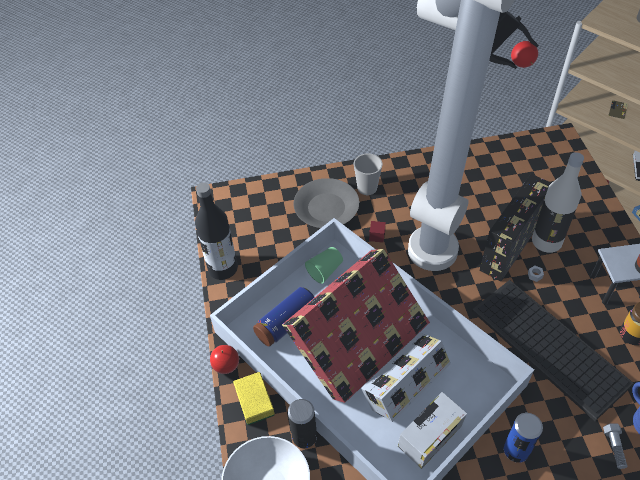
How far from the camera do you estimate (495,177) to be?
1932mm

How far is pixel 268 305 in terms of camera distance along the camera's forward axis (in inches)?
66.93

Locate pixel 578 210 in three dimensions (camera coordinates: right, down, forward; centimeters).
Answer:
(67.9, -7.7, 185.0)

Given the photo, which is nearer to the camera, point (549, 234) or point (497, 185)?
point (549, 234)

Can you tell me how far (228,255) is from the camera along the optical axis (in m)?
1.695

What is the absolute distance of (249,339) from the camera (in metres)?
1.644

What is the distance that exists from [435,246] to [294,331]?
0.447m

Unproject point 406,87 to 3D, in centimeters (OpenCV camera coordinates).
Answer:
(42.1, -74.1, 342.5)

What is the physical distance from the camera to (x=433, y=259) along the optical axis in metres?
1.727

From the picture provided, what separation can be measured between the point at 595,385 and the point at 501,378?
0.198 m

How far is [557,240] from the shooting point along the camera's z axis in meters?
1.732

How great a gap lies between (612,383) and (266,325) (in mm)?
768

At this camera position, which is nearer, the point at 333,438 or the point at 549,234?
the point at 333,438

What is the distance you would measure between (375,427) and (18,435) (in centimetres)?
148.0

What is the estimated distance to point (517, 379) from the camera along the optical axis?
1550 millimetres

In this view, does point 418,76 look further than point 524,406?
Yes

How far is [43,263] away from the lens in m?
2.847

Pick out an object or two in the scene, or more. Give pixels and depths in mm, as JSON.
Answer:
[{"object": "keyboard", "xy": [553, 349], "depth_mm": 1585}, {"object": "can", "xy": [302, 423], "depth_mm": 1379}]
